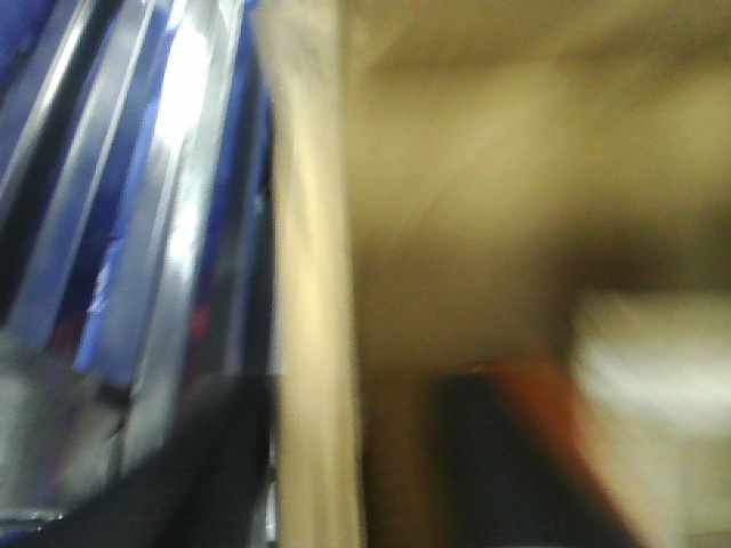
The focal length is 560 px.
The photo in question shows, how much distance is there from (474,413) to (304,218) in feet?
0.204

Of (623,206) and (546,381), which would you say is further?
(623,206)

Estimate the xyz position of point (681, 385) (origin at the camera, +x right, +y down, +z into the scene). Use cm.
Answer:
(12.2, 5.1, 21.0)

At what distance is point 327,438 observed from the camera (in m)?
0.103

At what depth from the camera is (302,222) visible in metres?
0.131

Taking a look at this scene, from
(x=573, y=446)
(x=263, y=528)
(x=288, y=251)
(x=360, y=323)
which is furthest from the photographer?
(x=360, y=323)

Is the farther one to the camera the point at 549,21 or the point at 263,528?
the point at 549,21

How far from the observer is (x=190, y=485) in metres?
0.072

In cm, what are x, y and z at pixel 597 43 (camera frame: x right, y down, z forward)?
(11.1, -9.3, 25.6)

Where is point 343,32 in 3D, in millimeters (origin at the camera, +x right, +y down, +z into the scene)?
(-3, -66, 173)

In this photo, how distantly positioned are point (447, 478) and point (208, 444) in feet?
0.120

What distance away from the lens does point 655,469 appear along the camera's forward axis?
0.675ft

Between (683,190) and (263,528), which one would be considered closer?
(263,528)

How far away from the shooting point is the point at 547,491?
7.0 cm

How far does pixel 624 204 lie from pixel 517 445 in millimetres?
238

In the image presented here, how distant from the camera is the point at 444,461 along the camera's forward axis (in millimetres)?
90

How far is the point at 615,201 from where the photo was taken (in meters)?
0.284

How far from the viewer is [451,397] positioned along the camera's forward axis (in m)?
0.093

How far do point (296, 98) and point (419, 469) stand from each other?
0.153 m

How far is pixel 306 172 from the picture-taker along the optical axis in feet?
0.436

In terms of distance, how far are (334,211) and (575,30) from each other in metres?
0.175

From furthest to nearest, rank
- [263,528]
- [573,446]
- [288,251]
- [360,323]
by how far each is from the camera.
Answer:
[360,323], [573,446], [288,251], [263,528]

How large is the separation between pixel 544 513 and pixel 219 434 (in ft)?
0.150
